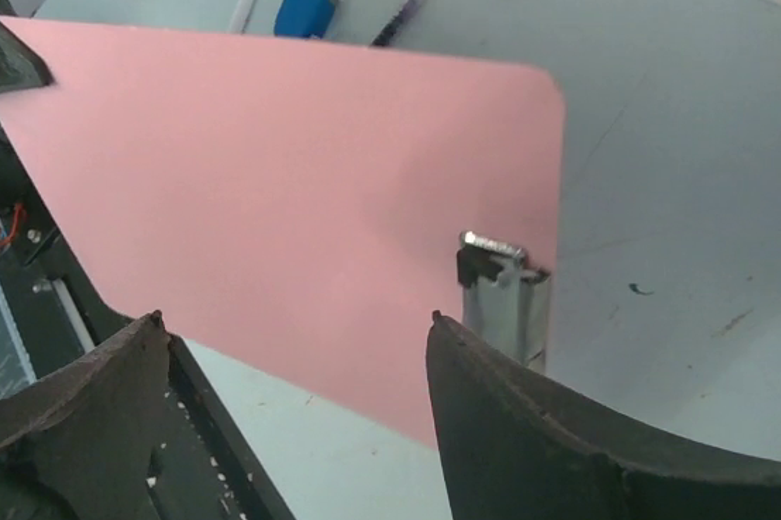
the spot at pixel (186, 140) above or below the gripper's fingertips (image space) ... above
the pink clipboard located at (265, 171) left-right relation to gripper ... left
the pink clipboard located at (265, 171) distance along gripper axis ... 9.1 cm
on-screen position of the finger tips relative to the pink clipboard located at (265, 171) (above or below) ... below
